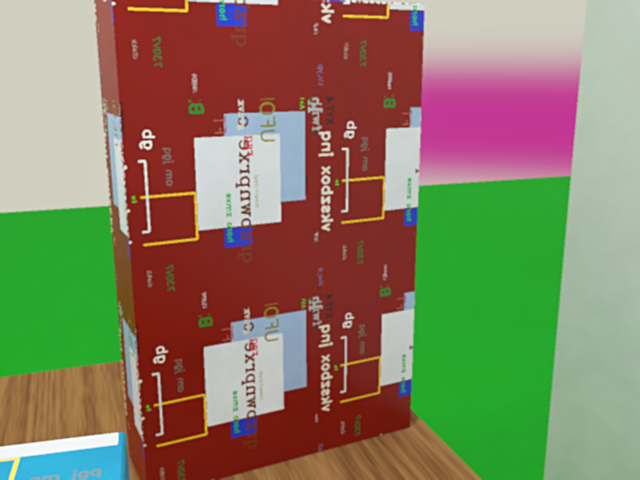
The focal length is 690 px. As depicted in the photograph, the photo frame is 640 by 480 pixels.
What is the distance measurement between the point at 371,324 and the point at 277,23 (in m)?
0.196

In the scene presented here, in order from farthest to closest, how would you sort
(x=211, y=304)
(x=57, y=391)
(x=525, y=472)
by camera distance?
(x=525, y=472) → (x=57, y=391) → (x=211, y=304)

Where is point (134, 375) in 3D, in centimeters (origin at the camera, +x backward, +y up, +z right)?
(-39.7, -7.8, -10.7)

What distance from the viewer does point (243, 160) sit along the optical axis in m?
0.384

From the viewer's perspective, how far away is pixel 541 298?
9.150 feet

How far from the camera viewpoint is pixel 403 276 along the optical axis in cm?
45.1

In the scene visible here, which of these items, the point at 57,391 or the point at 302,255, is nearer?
the point at 302,255

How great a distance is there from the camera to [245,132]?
381 millimetres

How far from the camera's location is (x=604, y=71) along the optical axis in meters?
0.665

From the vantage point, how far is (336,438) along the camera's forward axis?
1.497ft

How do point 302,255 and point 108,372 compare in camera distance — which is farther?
point 108,372

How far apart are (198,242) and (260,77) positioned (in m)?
0.097

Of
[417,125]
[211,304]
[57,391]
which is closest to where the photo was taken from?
[211,304]

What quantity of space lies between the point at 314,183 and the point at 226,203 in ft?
0.181

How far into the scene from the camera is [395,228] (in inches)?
17.33

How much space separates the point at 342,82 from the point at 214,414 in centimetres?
21.0

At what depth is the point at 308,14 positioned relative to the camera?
382mm

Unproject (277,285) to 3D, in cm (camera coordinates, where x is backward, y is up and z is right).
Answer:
(-41.1, -2.7, -2.5)

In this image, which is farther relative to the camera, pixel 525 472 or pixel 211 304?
pixel 525 472

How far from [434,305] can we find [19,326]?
1553mm

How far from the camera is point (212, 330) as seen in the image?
1.308 ft

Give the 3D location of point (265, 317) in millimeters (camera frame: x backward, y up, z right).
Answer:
(-412, -46, -33)

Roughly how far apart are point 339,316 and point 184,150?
0.145 metres
